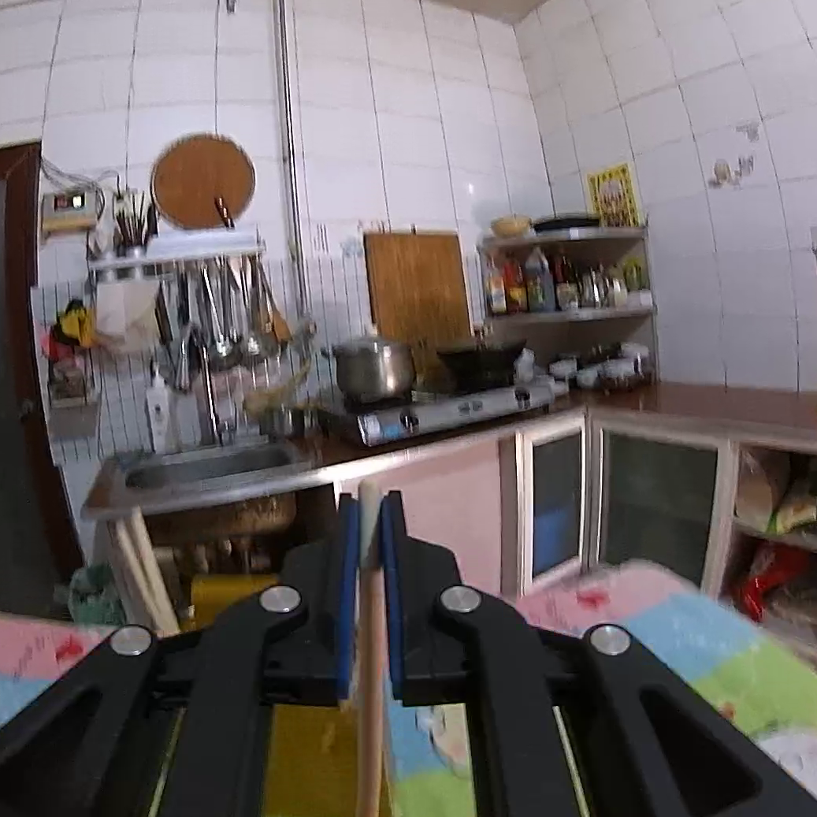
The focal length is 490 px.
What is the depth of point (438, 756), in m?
0.28
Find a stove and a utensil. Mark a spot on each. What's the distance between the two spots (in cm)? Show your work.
Stove: at (419, 414), depth ≈ 134.6 cm
Utensil: at (371, 368), depth ≈ 140.5 cm
Offset in the image plane ≈ 18.5 cm
Depth offset = 140.5 - 134.6 = 5.9 cm
Distance = sqrt(offset in the image plane^2 + depth offset^2) = sqrt(18.5^2 + 5.9^2) = 19.4 cm
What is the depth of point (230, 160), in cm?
155.7
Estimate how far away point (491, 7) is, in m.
1.95
